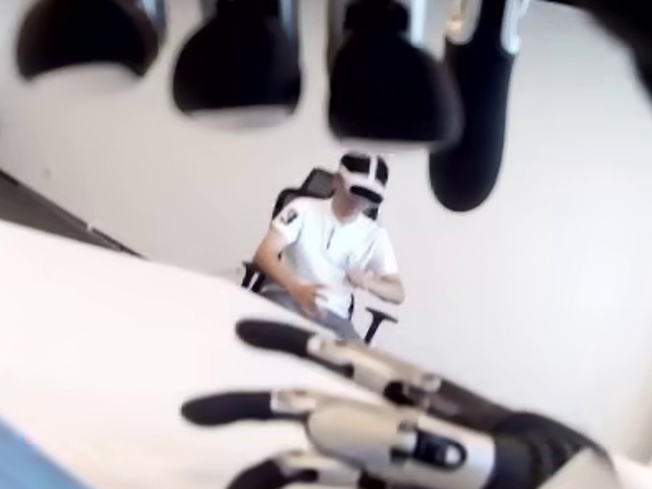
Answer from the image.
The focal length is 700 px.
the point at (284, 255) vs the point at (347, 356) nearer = The point at (347, 356).
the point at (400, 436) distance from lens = 148 millimetres.
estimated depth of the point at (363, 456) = 149 millimetres.
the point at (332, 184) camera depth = 2379 millimetres.
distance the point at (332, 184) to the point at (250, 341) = 2170 millimetres.
